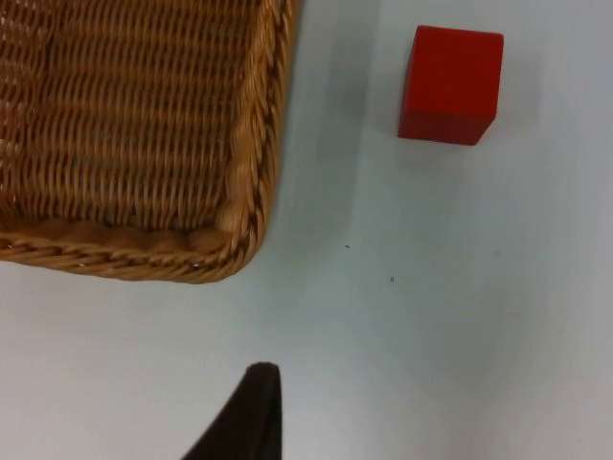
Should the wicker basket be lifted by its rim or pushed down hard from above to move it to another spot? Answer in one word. Rim
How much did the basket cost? I can't tell what the basket cost from a photo.
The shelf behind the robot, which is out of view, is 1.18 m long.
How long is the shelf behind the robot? The shelf behind the robot is 1.18 m long.
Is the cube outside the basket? Yes, the cube is outside the basket.
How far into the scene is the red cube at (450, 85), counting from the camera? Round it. 33 centimeters
